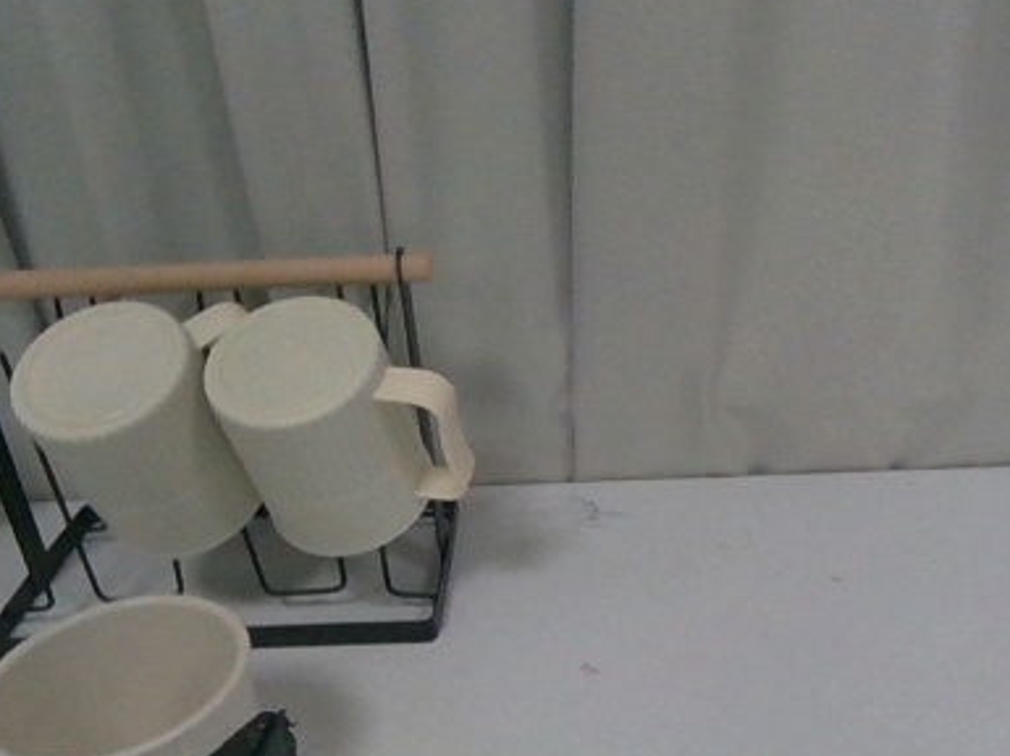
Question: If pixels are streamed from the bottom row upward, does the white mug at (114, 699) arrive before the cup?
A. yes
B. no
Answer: A

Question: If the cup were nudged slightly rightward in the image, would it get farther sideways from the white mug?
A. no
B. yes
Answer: B

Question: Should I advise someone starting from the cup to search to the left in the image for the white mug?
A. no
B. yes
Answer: B

